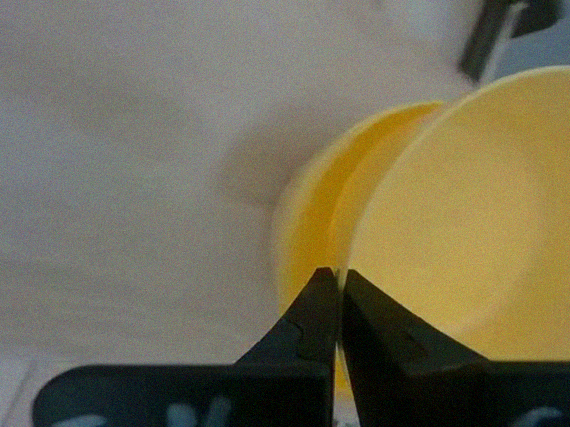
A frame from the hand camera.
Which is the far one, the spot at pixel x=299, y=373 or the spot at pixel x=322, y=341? the spot at pixel x=322, y=341
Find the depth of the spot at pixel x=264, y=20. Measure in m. 0.308 m
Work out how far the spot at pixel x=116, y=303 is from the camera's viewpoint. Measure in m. 0.298 m
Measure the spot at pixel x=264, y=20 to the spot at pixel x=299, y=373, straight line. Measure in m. 0.321 m
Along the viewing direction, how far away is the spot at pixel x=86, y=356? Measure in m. 0.295 m
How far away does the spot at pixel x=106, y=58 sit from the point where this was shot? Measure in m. 0.272 m
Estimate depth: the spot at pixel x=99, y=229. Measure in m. 0.287 m
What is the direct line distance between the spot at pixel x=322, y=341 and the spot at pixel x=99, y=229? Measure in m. 0.264 m
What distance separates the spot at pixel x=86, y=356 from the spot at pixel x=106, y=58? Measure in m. 0.219 m
